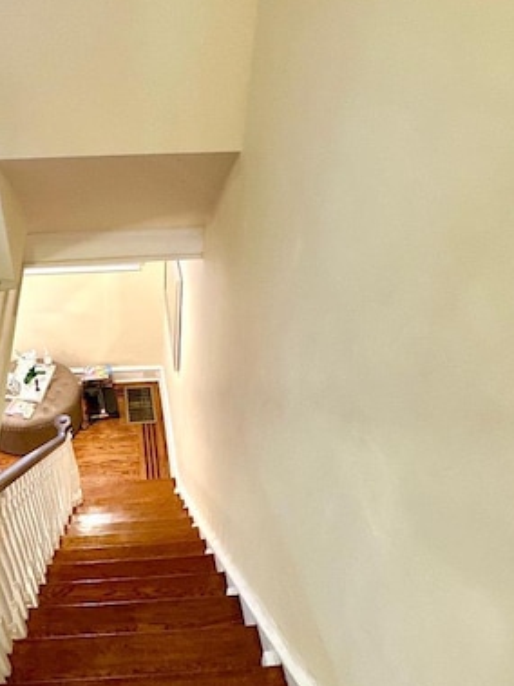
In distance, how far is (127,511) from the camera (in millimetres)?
4593

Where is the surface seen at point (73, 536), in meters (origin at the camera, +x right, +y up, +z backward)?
(-1.14, -1.20, -3.78)

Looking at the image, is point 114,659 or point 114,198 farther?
point 114,198

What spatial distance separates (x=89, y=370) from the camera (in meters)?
5.82

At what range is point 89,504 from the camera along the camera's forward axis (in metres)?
4.70

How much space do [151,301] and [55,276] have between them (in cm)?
91

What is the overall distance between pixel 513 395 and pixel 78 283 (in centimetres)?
497

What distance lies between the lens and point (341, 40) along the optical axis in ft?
4.46

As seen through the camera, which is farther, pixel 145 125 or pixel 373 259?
pixel 145 125

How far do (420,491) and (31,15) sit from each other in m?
1.89

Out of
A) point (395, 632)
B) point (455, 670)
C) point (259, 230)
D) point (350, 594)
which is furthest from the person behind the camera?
point (259, 230)

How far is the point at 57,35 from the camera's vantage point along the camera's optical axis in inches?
83.1

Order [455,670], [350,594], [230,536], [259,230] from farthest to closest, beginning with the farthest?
1. [230,536]
2. [259,230]
3. [350,594]
4. [455,670]

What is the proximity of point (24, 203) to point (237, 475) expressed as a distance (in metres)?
1.51

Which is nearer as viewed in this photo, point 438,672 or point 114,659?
point 438,672

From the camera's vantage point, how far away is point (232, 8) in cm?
217

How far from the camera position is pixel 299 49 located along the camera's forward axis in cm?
168

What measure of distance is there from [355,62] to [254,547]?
1590 mm

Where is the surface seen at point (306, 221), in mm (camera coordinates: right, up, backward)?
(97, 271, -1605)

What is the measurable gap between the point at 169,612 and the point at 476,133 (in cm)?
186

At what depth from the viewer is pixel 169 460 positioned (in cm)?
553

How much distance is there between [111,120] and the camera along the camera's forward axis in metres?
2.33

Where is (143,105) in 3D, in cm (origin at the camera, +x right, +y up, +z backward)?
(-41, 81, -233)
